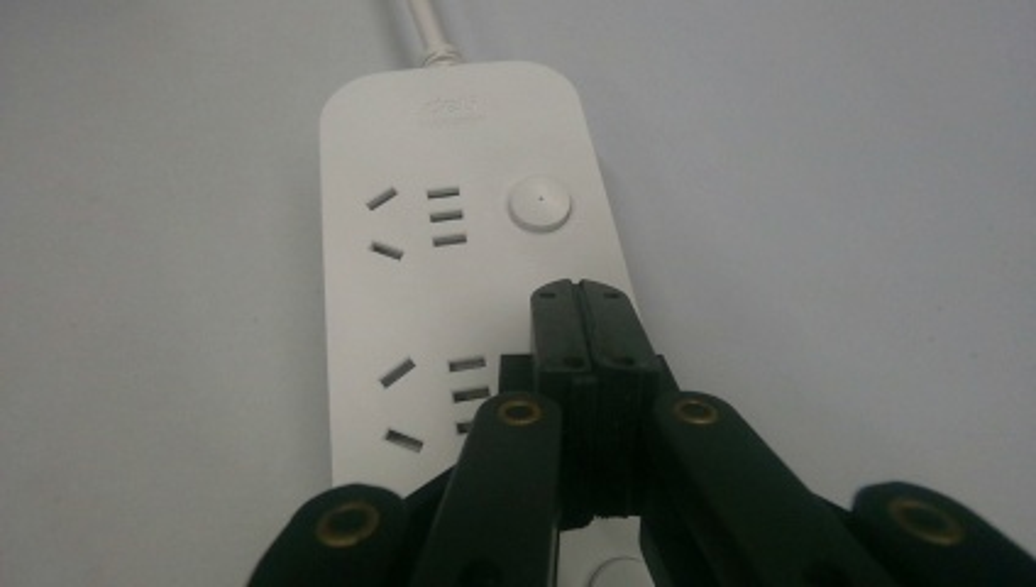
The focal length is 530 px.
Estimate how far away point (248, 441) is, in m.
0.131
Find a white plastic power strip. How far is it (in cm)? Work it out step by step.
Position in the image: (401, 157)
Edges: (322, 251), (618, 240)
Size in the image = √((618 − 322)² + (251 − 240)²) = 296 px
True size ≈ 6.7 cm
Depth = focal length × true size / size in the image = 530 × 6.7 / 296 = 12.0 cm
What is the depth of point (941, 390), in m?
0.146
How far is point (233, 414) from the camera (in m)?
0.134
